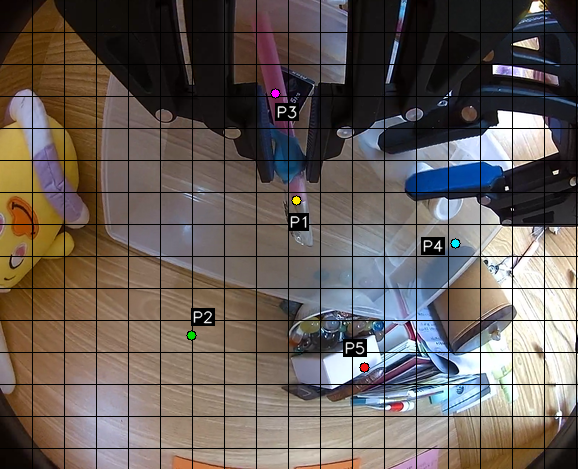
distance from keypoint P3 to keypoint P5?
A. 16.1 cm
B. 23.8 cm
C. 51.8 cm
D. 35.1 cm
B
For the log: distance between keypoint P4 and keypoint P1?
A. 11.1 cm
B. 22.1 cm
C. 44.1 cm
B
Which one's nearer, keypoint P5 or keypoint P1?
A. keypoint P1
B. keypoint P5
A
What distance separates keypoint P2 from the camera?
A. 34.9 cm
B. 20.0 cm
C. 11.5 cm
B
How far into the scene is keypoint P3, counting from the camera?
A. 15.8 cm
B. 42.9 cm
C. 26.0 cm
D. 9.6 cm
D
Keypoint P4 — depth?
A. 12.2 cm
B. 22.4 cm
B
